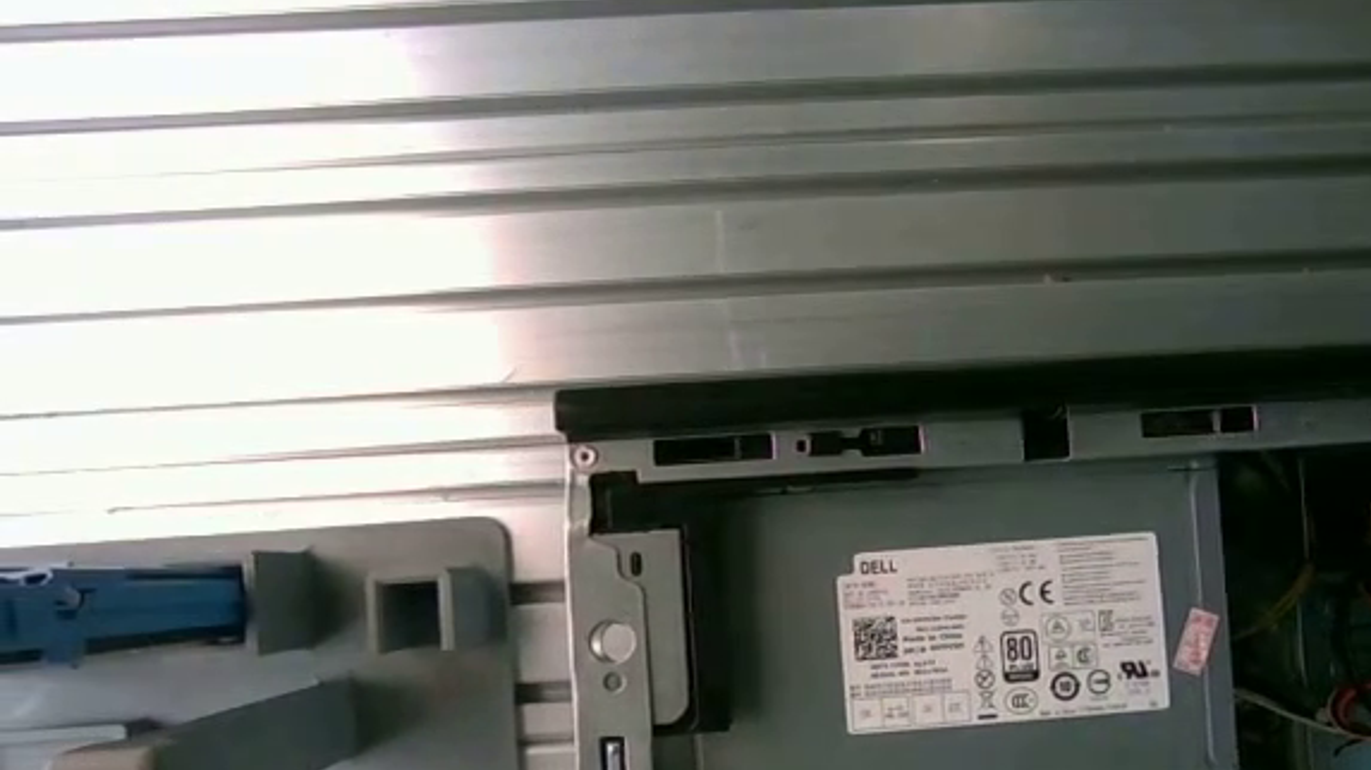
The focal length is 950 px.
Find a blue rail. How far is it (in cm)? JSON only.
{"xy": [118, 613], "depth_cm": 26.7}
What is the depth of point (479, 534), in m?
0.372
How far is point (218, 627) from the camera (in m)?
0.318
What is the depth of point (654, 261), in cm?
37.9
